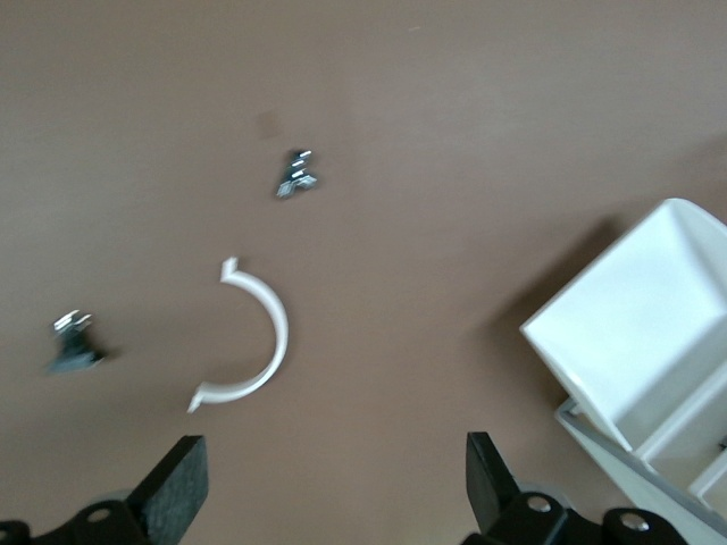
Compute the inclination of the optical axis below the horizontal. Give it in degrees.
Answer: ~78°
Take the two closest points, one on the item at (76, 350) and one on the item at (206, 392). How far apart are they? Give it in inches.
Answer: ~4 in
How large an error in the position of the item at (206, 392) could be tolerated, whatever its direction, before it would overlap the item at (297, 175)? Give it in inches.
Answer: ~4 in
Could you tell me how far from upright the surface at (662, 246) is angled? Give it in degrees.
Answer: ~87°
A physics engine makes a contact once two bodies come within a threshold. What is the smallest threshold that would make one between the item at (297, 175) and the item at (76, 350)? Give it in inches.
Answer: ~11 in
